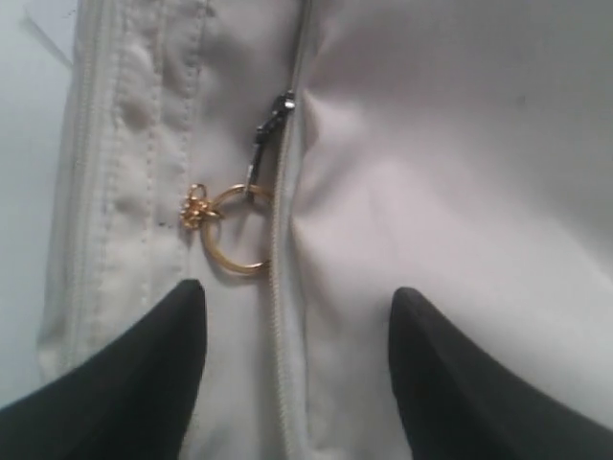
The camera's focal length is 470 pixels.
**Question:** What's the distance from my viewpoint to pixel x=18, y=283?
**Answer:** 0.250 m

**Question:** Let me know the depth of pixel x=22, y=81.
**Answer:** 0.272 m

**Question:** Depth of pixel x=44, y=54 from the viewer?
**Answer:** 0.275 m

